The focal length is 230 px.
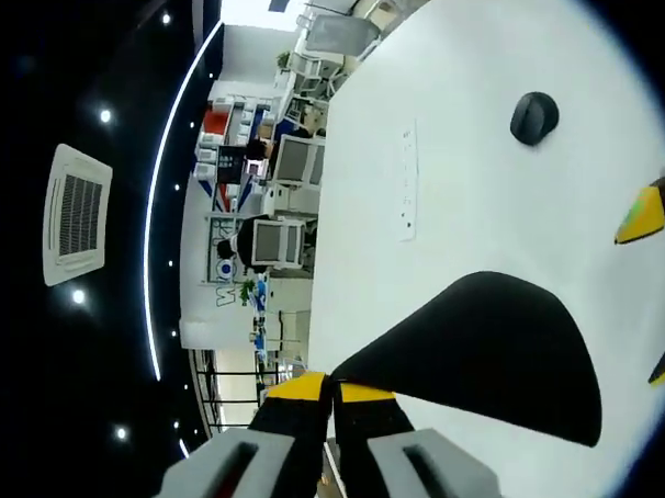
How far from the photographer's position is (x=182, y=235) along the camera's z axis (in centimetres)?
392.9

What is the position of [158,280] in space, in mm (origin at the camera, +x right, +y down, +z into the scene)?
(-2794, 452, 2922)

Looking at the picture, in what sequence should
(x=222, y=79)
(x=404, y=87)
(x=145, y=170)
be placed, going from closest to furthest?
(x=404, y=87) → (x=145, y=170) → (x=222, y=79)

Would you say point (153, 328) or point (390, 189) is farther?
point (153, 328)

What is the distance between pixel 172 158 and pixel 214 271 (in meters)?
2.367

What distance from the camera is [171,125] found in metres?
2.845

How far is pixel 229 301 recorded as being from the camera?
430.7cm

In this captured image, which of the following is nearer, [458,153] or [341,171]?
[458,153]

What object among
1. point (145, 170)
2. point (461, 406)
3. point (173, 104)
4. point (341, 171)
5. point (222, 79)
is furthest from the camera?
point (222, 79)

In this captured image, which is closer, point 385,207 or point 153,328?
point 385,207

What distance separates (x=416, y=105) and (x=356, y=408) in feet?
1.994

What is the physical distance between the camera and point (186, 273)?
3.989m

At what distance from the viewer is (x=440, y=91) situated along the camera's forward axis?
381mm

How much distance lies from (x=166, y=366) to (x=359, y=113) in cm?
429.4

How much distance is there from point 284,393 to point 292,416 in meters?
0.016

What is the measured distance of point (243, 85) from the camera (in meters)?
4.084

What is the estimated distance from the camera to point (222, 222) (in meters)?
4.154

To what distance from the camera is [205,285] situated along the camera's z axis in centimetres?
411.5

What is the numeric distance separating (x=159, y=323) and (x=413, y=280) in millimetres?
3880

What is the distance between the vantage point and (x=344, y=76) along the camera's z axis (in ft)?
9.519

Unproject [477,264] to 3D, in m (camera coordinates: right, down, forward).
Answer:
(0.238, 0.022, 0.324)

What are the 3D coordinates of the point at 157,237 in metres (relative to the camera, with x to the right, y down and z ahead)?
(-2.821, -0.238, 2.954)

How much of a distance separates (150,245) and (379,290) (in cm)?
361.7
